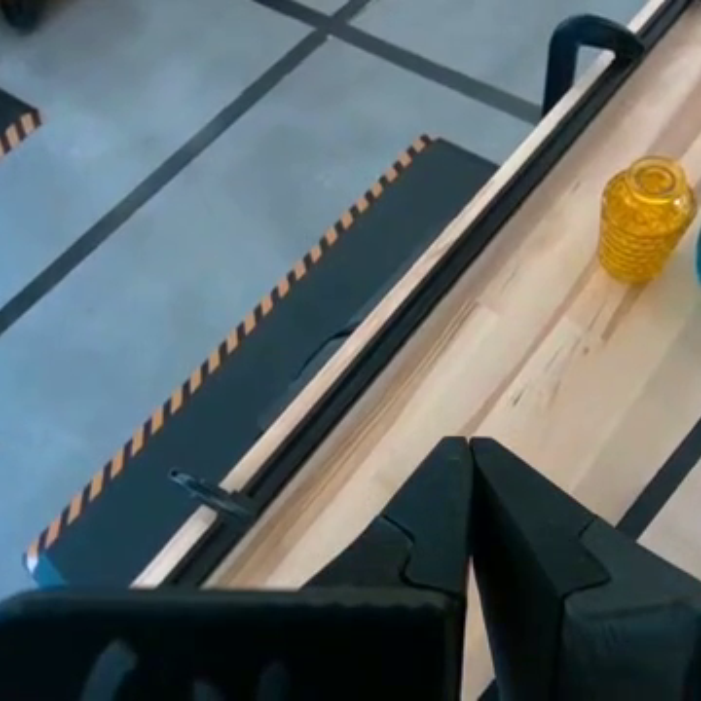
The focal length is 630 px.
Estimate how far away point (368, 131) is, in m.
1.898
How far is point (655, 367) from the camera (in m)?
0.515
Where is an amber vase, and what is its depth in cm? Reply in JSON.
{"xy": [649, 197], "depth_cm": 47.5}
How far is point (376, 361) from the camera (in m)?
0.535
